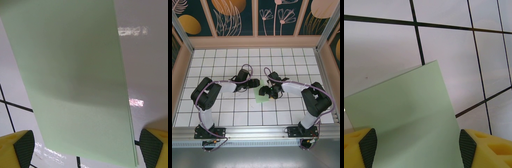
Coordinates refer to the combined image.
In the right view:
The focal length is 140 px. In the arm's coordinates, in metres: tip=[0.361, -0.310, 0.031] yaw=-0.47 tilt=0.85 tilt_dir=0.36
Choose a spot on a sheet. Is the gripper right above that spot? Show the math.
Sheet: at (409, 115)
Going straight down, the gripper lands at: (400, 129)
Offset right in the image ≈ 0.008 m
Offset up in the image ≈ 0.011 m
Image right, in the arm's axes = (cos(yaw), sin(yaw)) = (cos(-0.47), sin(-0.47)) = (0.892, -0.453)
Image up, in the arm's axes = (-sin(yaw), cos(yaw)) = (0.453, 0.892)
Move = offset right * image right + offset up * image up = 0.008 * (0.892, -0.453) + 0.011 * (0.453, 0.892) = (0.012, 0.006) m
Goal = tip + move = (0.361, -0.310) + (0.012, 0.006) = (0.373, -0.304) m
Length of the move = sqrt(0.012^2 + 0.006^2) = 0.013 m
Lined up (within 0.02 m)? 0.013 < 0.02, so yes
